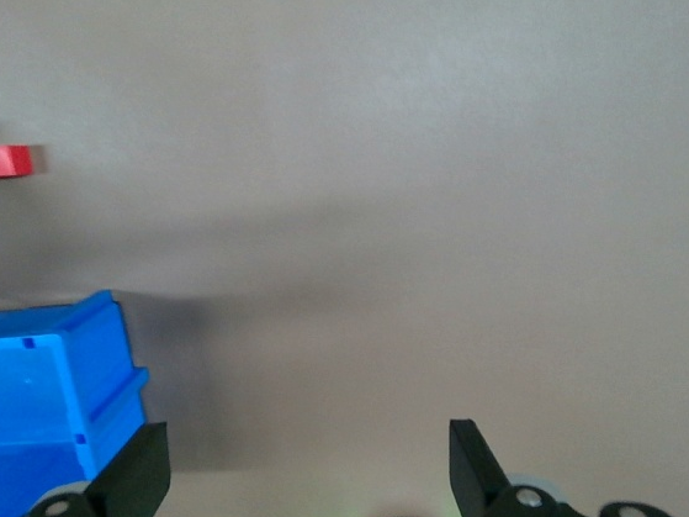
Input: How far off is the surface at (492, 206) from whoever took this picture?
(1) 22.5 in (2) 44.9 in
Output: 1
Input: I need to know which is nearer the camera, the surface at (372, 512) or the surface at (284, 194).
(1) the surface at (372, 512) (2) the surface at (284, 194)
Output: 2
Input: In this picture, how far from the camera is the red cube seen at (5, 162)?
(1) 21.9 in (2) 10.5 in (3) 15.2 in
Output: 1
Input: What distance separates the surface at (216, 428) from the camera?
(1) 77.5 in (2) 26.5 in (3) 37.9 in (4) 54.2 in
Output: 2
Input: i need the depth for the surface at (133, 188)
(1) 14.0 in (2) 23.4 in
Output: 2
